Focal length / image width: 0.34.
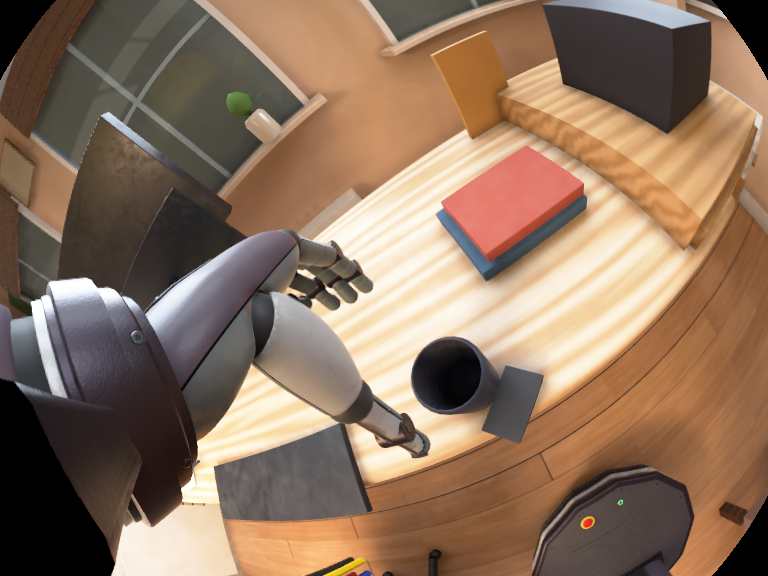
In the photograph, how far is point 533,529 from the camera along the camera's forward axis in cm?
61.2

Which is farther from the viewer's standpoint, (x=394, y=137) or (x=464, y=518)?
(x=394, y=137)

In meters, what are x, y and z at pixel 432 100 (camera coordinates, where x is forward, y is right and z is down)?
(1.110, 0.252, -0.973)

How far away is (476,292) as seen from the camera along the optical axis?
0.43 meters

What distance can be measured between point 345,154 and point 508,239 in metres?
1.11

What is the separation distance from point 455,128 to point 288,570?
9.907 feet

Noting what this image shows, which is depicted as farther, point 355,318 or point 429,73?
point 429,73

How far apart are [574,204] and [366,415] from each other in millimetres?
470

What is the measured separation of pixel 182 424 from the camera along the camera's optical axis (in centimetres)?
4.1

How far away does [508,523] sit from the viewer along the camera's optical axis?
26.77 inches

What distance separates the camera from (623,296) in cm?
28.8

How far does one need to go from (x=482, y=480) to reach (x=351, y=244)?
3.447 ft

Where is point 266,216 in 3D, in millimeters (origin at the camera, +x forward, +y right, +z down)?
(1325, -652, -397)

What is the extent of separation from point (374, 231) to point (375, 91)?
2.866 ft

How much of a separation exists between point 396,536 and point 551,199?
1443mm

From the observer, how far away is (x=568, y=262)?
362 millimetres

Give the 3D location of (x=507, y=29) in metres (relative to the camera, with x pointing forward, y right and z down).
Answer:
(0.816, 0.672, -1.407)

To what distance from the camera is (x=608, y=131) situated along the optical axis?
0.30 metres

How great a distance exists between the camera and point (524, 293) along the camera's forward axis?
1.269 ft

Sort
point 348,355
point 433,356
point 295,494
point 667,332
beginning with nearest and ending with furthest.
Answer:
point 348,355 < point 433,356 < point 295,494 < point 667,332

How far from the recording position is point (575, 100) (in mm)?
369

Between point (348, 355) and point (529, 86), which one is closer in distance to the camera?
point (348, 355)

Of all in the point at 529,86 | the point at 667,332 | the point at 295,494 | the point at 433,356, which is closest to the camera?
the point at 433,356
